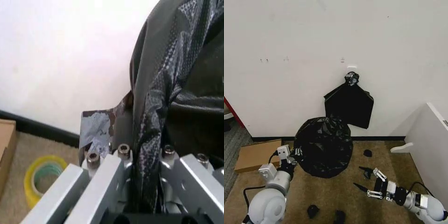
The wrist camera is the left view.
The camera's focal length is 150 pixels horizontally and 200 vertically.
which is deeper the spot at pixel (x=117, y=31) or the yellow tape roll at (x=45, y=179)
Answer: The yellow tape roll at (x=45, y=179).
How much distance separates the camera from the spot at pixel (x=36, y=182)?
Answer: About 453 millimetres.
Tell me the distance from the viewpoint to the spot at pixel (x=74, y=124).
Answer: About 533 millimetres.
